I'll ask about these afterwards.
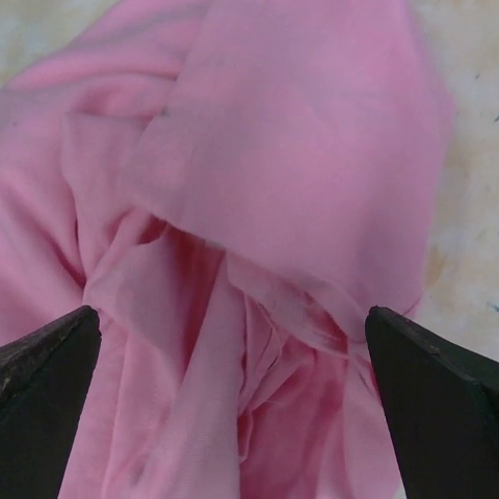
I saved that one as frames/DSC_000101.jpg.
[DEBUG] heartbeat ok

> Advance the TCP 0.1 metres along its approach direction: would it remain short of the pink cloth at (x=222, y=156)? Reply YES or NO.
NO.
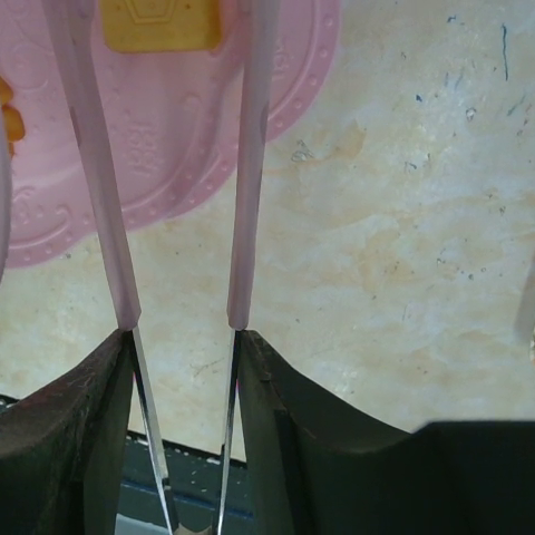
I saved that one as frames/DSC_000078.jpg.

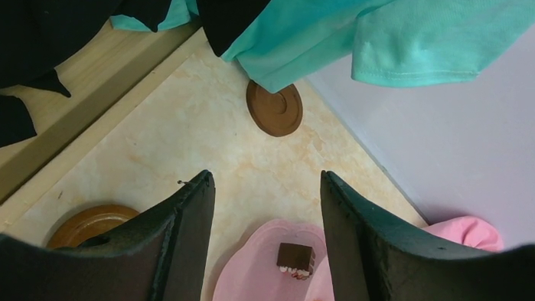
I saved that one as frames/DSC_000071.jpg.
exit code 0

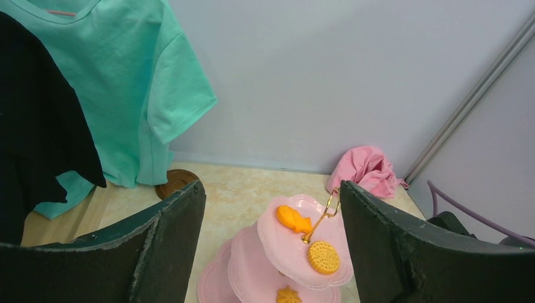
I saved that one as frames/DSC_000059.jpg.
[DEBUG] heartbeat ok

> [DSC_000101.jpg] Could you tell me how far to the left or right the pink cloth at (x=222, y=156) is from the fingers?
It's 0.005 metres to the left.
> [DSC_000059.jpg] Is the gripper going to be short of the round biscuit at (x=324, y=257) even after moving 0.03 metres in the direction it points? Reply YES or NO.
YES.
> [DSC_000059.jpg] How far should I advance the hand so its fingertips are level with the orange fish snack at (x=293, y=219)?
Estimated 0.105 metres.
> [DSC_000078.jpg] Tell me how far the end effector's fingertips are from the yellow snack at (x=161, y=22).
Approximately 0.093 metres.
